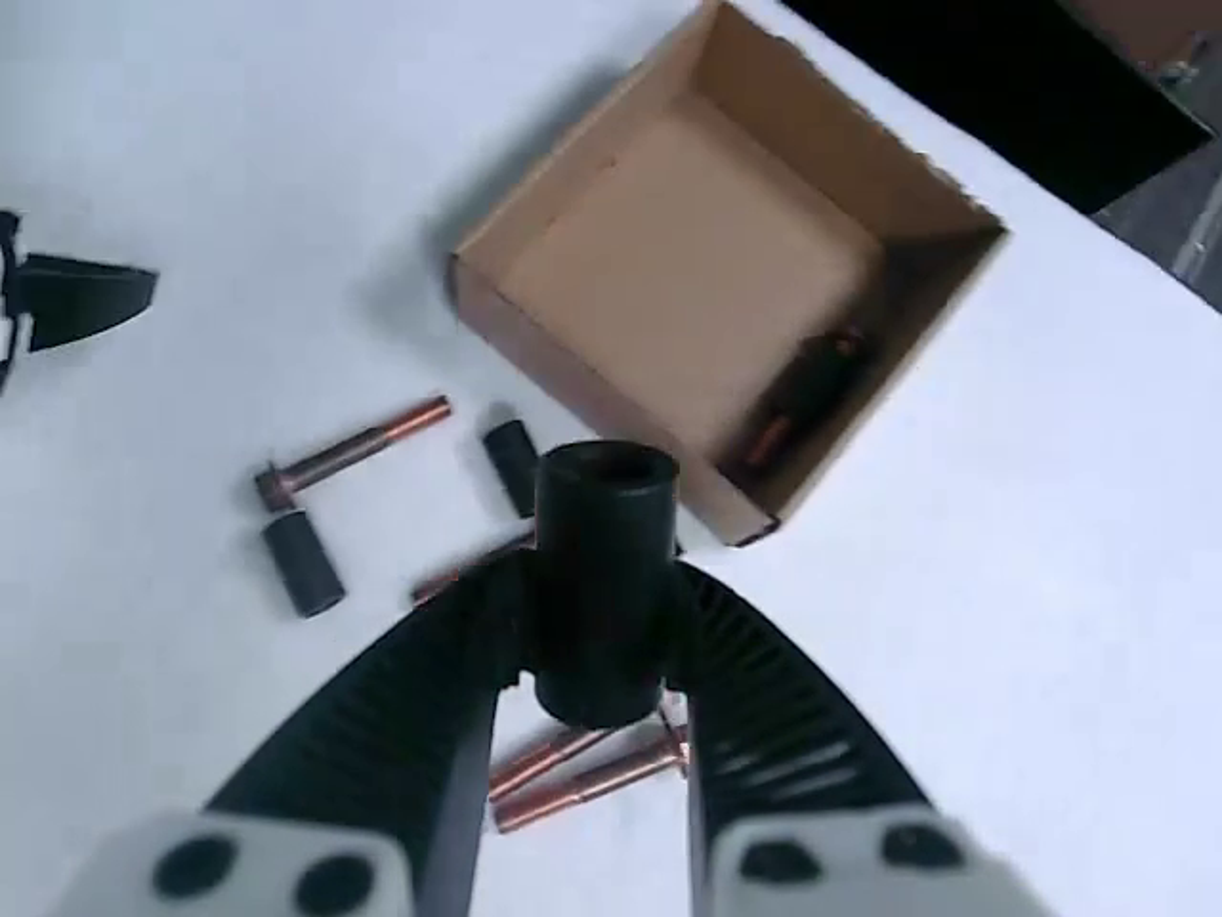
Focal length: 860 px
How wide does the hand have to open to take the held sleeve? 2.2 cm
Roughly how long would you say the held sleeve is? 4.5 cm
Estimate depth: the held sleeve. 11.9 cm
